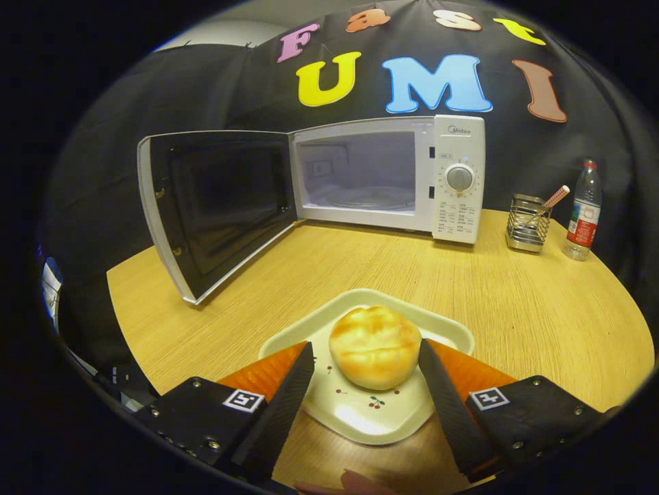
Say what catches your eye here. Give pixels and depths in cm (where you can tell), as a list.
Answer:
- cream plate [362,413]: 11.9 cm
- wire holder [528,221]
- white microwave [458,179]: 27.9 cm
- golden round bun [375,347]: 13.4 cm
- plastic water bottle [582,212]
- wooden table [526,309]: 17.8 cm

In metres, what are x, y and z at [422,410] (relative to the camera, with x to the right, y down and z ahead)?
(0.060, 0.134, 0.110)

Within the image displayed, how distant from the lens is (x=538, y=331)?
0.473 feet

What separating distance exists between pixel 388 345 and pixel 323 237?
0.336 meters

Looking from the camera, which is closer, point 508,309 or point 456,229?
point 508,309

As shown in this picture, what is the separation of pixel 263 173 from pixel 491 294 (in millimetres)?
424

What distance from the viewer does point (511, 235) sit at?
310mm

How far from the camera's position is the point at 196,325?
0.762 feet

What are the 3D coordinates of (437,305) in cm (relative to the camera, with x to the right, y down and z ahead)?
(11.9, 7.5, 22.3)

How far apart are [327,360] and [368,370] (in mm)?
61

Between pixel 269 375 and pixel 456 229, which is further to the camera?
pixel 456 229

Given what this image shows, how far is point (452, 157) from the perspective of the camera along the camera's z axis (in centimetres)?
27.1

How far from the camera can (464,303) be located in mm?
216

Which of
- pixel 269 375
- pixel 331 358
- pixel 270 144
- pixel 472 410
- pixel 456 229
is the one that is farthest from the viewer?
pixel 270 144

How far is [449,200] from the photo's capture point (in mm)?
307

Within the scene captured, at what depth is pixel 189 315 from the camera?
0.251 m

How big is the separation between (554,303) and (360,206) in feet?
1.340

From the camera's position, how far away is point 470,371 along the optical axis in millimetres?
82
